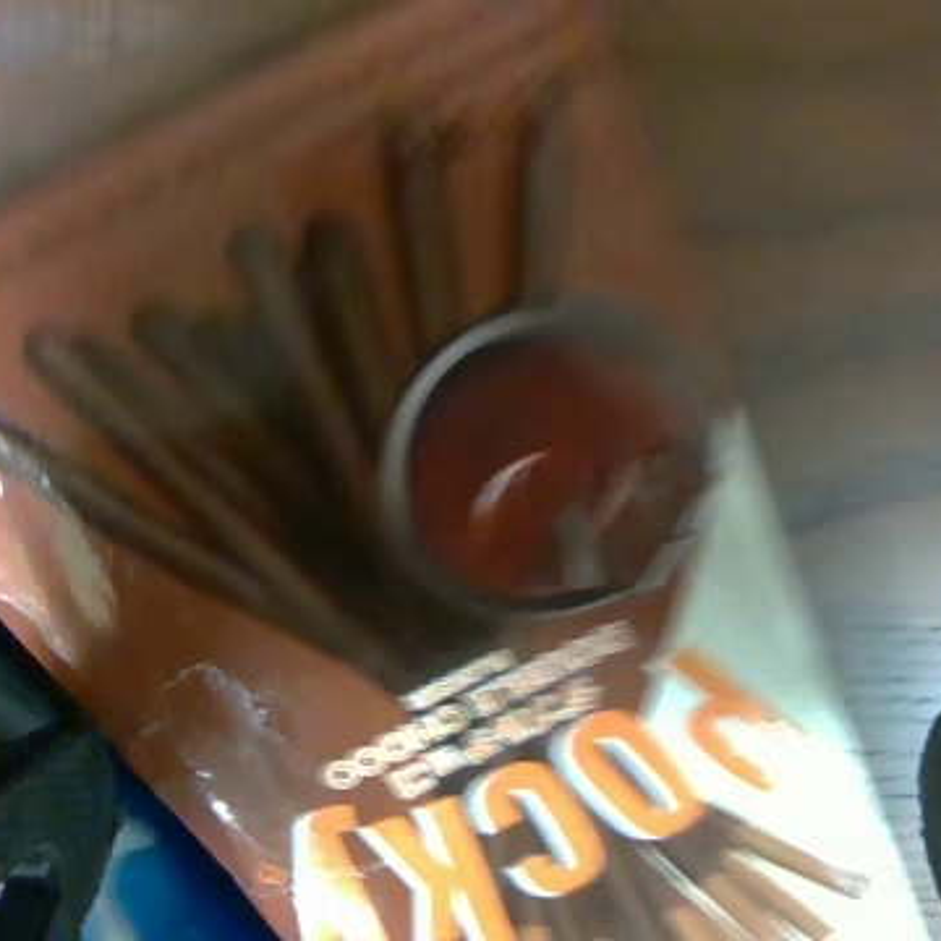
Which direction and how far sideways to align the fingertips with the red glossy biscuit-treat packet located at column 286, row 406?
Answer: Left by 1.9 centimeters.
